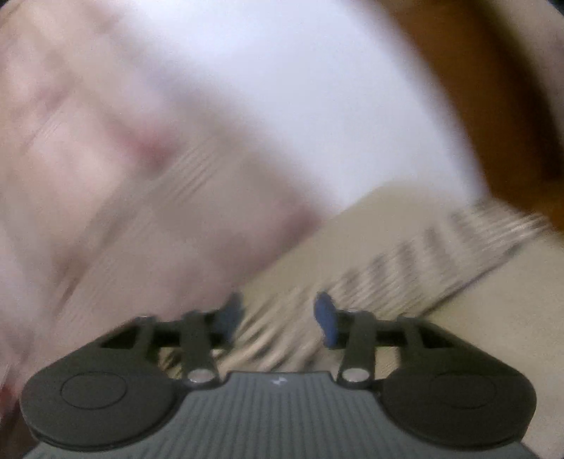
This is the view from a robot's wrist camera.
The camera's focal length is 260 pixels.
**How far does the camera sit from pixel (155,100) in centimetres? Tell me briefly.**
The scene depth at pixel (155,100) is 47.4 cm.

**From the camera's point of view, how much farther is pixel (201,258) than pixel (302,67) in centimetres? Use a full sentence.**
Measured from the camera, pixel (201,258) sits behind pixel (302,67) by 14.4 cm.

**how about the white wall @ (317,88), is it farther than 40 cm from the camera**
Yep

